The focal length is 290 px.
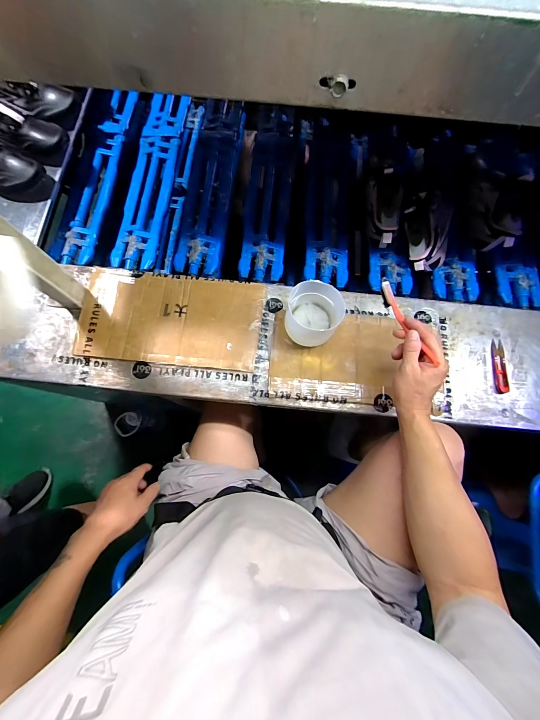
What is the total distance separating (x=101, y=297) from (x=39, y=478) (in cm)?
92.4

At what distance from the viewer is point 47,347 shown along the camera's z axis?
0.54 meters

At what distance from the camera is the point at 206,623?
0.21 meters

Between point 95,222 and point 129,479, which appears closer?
point 129,479

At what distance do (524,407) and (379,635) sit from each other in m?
0.48

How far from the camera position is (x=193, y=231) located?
65.9cm

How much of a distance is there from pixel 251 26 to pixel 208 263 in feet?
1.31

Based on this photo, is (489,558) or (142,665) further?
(489,558)

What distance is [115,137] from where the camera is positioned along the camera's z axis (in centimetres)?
71.3

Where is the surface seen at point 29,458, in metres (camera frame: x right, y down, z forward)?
(-0.950, 0.387, 1.154)

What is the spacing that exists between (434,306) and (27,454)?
148.8 cm

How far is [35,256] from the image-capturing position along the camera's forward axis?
1.453 ft

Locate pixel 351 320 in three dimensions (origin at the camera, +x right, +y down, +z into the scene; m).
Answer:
(0.155, -0.075, 0.559)

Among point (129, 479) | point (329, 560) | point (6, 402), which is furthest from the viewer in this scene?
point (6, 402)

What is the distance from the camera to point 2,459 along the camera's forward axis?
3.721 ft

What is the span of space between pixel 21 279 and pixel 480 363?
2.238 ft

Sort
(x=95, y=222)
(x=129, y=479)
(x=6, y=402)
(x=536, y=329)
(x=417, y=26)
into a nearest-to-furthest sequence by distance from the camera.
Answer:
(x=417, y=26) < (x=129, y=479) < (x=536, y=329) < (x=95, y=222) < (x=6, y=402)

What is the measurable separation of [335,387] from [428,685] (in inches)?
14.36

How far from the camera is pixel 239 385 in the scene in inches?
20.73

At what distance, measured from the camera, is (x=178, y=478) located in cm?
54.5

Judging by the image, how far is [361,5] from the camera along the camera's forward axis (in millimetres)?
228

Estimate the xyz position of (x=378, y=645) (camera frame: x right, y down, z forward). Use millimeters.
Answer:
(86, 227, 232)

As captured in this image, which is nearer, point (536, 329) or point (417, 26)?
point (417, 26)
